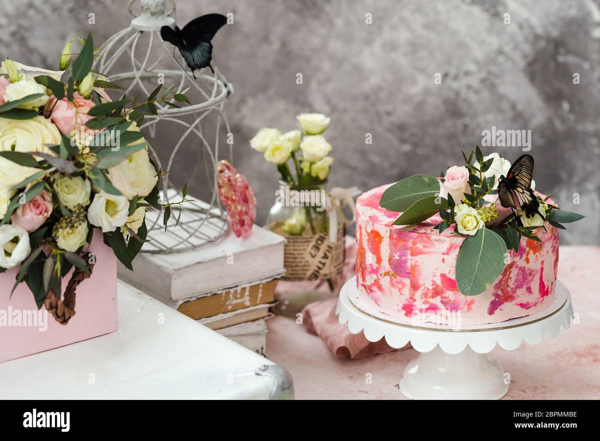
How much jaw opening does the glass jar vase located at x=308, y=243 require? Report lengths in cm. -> 10 centimeters
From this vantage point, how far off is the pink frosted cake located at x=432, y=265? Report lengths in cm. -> It's about 107 centimeters away.
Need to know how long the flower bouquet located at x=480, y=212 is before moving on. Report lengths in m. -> 0.19 meters end to end.
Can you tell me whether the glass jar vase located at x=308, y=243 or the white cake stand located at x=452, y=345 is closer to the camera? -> Going with the white cake stand.
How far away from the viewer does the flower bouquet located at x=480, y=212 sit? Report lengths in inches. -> Maybe 41 inches.
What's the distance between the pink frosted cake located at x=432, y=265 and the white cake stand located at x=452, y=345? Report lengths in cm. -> Roughly 8 centimeters in a straight line.
